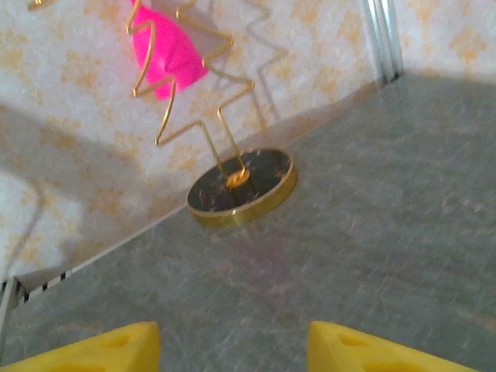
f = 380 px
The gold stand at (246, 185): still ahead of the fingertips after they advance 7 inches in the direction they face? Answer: Yes.
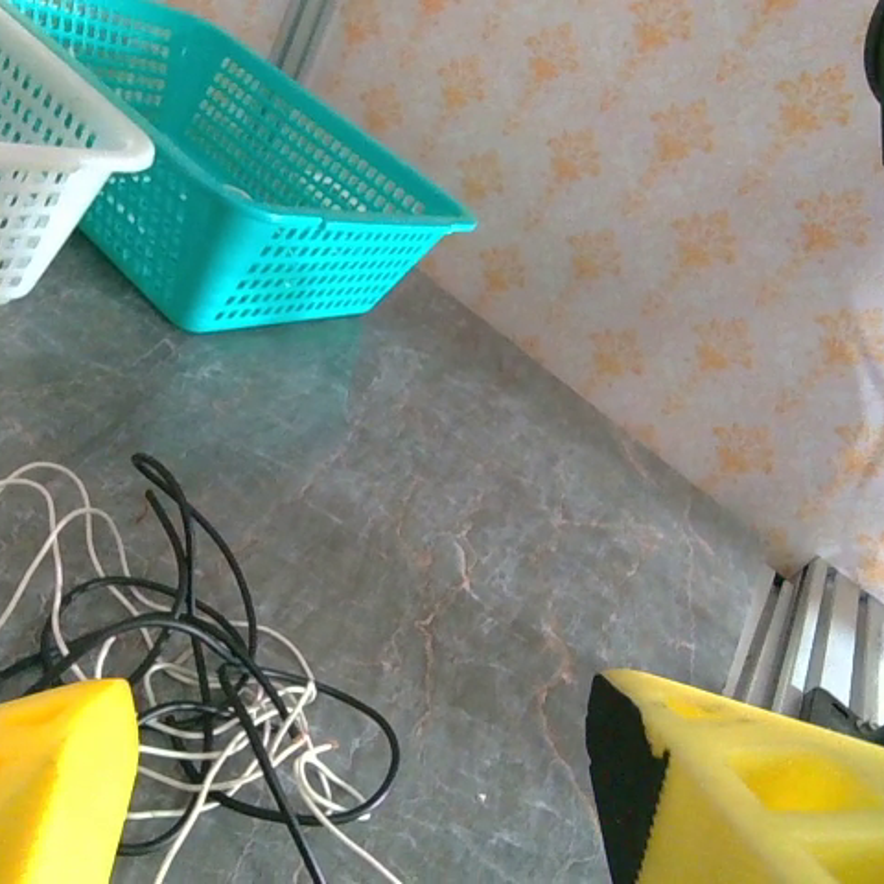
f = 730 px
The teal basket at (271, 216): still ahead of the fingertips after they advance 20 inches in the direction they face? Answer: No.
